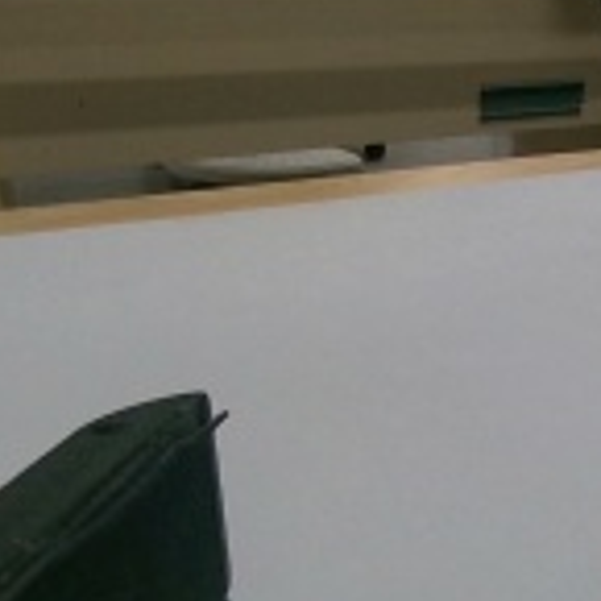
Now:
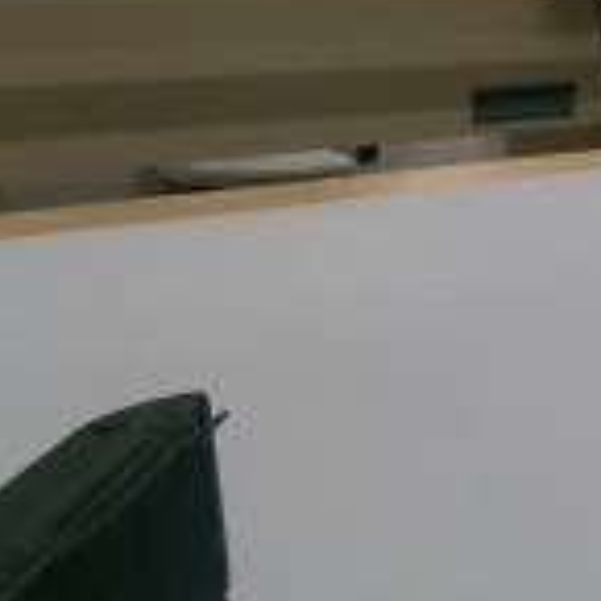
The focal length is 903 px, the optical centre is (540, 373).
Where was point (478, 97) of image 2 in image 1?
[486, 96]
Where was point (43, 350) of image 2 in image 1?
[52, 344]
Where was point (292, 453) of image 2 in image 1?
[299, 449]
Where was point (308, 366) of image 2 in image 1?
[316, 362]
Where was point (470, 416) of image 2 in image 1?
[477, 413]
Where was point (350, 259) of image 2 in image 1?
[357, 255]
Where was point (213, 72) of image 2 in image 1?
[221, 70]
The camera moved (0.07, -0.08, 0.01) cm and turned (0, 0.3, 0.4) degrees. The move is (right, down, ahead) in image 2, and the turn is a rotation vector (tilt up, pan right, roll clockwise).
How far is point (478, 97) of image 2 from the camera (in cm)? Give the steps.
Match in image 1: (486, 96)
Lens distortion: small
Without the rotation = (486, 96) rotated by (0, -0.3, -0.4) degrees = (479, 96)
Parallax in x = 479 − 478 = 1 px, too small to triangulate
Depth ≈ 160.9 cm
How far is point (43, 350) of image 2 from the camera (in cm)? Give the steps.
Match in image 1: (52, 344)
Lens distortion: small
Without the rotation = (52, 344) rotated by (0, -0.3, -0.4) degrees = (46, 347)
Parallax in x = 46 − 43 = 3 px, too small to triangulate
Depth ≈ 32.3 cm
